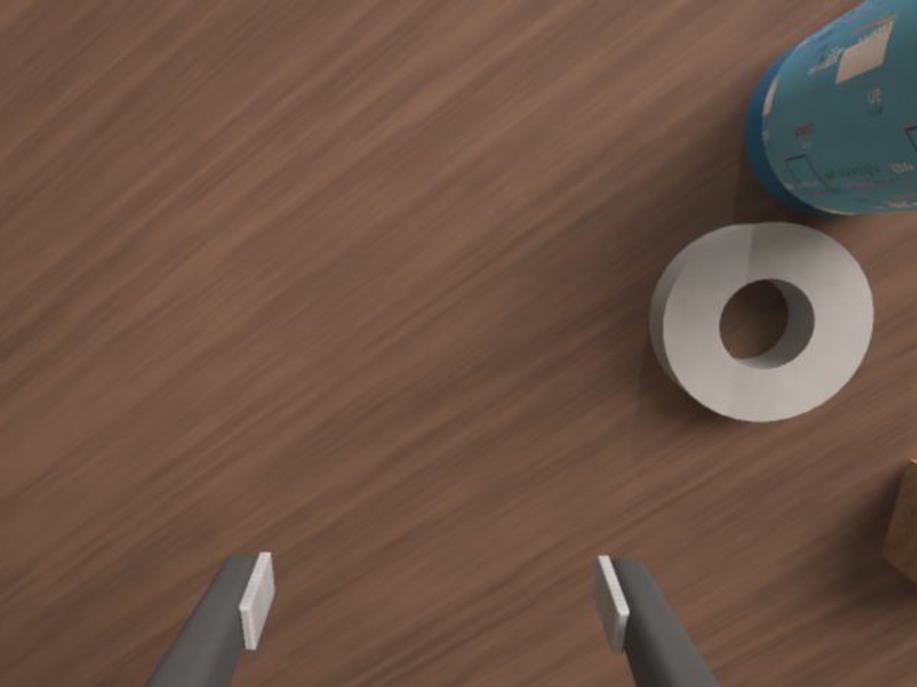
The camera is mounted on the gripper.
image from the wrist: is it up or down to get on the roll of tape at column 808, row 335 Up.
With respect to the gripper, is the roll of tape located on the left or on the right? Right.
From the wrist camera, does the surface at column 711, row 339 show up left or right of the gripper? Right.
Would you say the surface at column 211, row 249 is less than 0.2 meters from the gripper's fingertips? Write 1 for yes and 0 for no. 1
wrist camera vertical offset from the gripper's centerline to the surface at column 711, row 339
Measure in metres. 0.012 meters up.
How far forward until the jaws are level with the surface at column 711, row 339 in metres? Approx. 0.106 meters.
Forward gap along the gripper's pointing direction between gripper tips and the roll of tape in metres? Approx. 0.106 meters.
